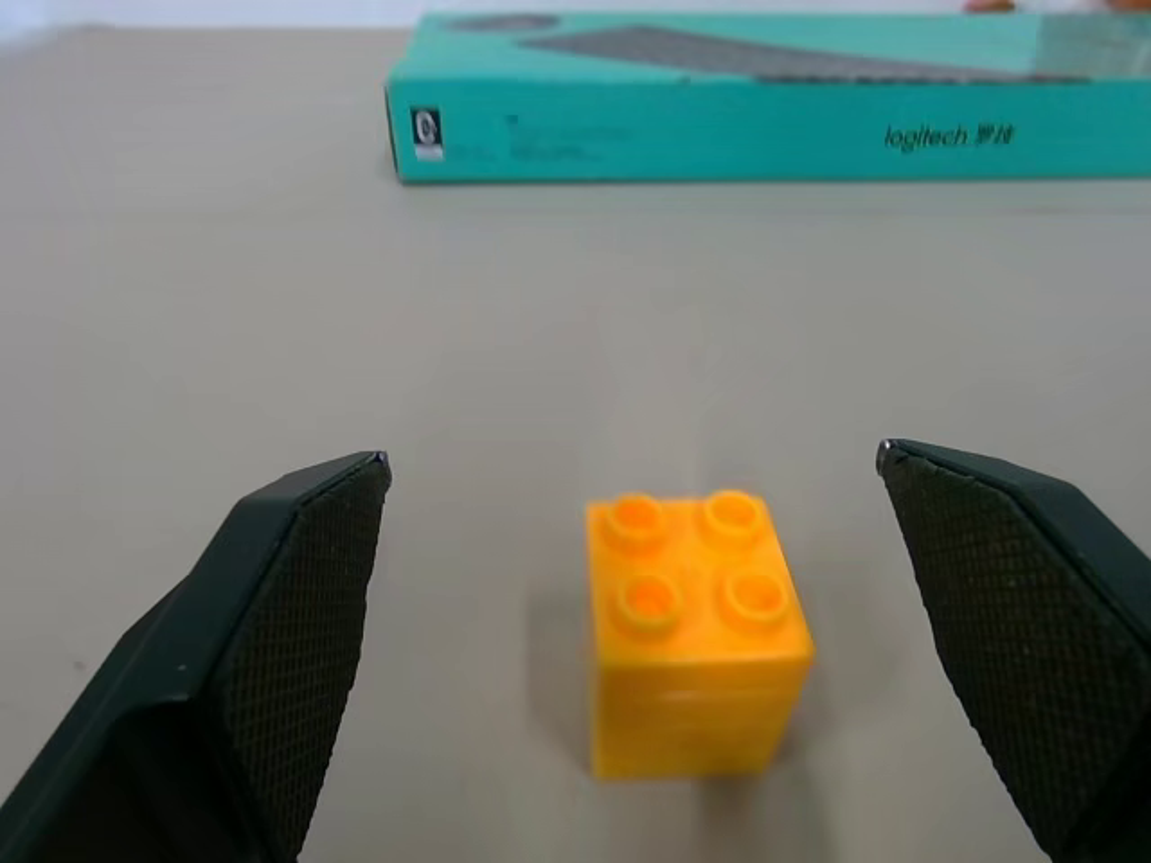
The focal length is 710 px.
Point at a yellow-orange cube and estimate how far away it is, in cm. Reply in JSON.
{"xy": [693, 630], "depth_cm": 10.3}
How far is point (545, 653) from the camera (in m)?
0.132
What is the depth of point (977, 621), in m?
0.077
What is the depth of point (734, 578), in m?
0.105
